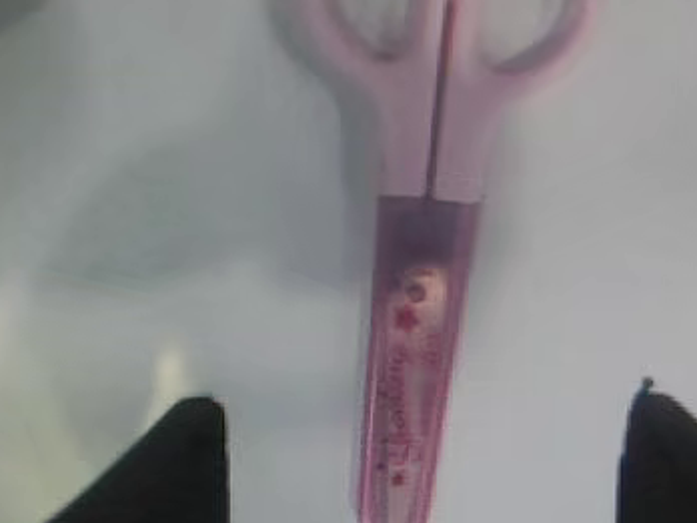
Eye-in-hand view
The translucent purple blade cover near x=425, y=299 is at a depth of 7.2 inches.
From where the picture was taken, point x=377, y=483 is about 7.7 inches away.
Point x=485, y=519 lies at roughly 7.8 inches from the camera.
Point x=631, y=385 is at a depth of 7.5 inches.
